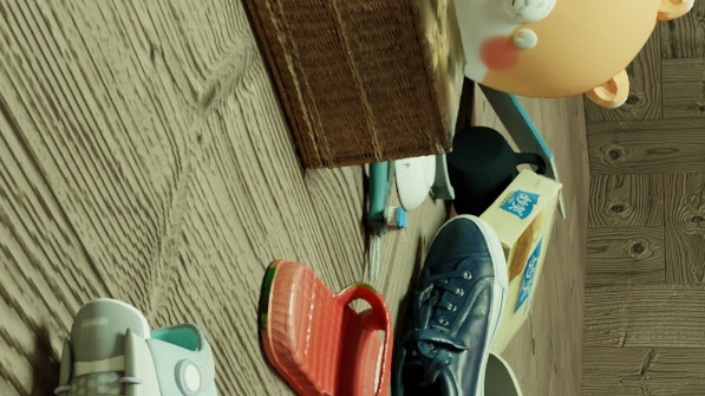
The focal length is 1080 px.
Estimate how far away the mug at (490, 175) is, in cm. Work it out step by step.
Opposite edges: (446, 166), (549, 166)
True size ≈ 12.4 cm
Apparent size = 549 - 446 = 103 px
Distance = focal length · true size / apparent size = 1080 · 12.4 / 103 = 130.0 cm
